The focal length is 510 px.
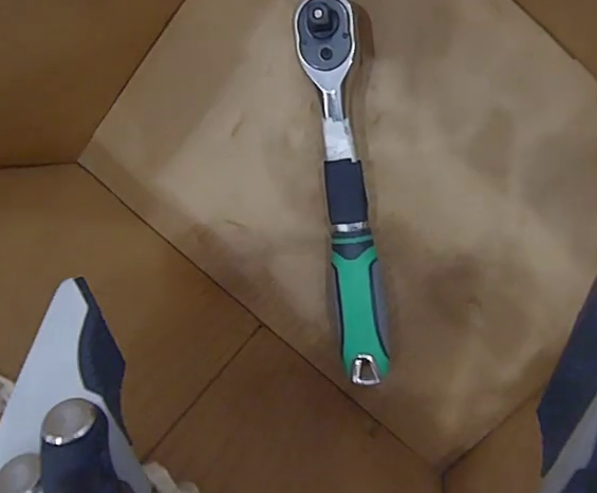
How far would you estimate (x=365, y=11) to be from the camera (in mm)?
259

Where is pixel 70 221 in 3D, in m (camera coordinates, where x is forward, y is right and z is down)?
(0.272, -0.113, -0.013)

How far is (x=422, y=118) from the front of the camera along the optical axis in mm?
265

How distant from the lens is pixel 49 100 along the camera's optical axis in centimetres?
25.5

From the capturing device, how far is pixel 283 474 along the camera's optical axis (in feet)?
0.764

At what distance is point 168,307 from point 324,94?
0.436ft

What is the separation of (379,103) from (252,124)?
0.072 m

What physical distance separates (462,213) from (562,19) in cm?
11.0

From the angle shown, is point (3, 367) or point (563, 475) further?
point (3, 367)

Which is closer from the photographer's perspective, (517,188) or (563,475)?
(563,475)

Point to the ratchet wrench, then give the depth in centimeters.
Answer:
[341, 198], 26.8 centimeters

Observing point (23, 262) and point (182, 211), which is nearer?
point (23, 262)

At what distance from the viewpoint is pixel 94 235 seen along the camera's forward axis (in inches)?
10.84

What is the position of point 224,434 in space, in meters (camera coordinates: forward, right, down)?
(0.229, -0.031, 0.079)

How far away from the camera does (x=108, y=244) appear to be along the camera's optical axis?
0.912ft

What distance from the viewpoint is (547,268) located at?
26.8 centimetres

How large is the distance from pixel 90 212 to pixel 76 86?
0.066 meters

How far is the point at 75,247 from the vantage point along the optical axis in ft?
0.848
